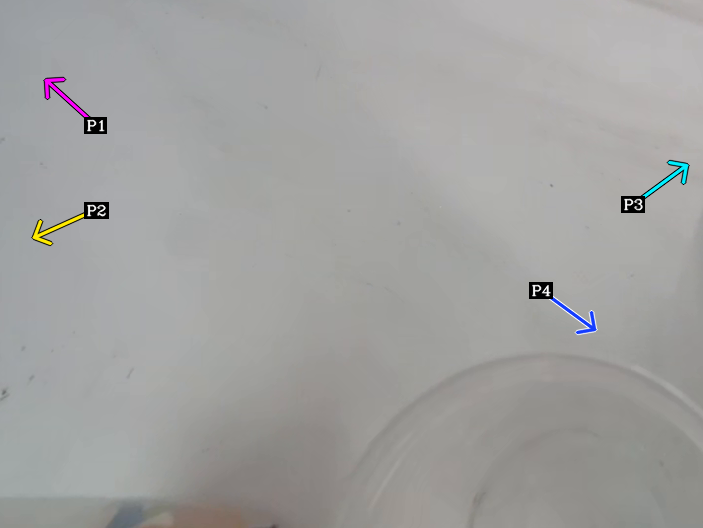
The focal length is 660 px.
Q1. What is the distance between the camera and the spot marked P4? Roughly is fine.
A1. 18 centimeters

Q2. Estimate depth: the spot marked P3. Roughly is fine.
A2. 18 centimeters

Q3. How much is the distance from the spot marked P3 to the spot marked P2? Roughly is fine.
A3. 21 centimeters

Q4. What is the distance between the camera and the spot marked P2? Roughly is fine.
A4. 25 centimeters

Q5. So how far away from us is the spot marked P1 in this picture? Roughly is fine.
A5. 27 centimeters

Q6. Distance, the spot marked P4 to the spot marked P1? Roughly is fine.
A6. 20 centimeters

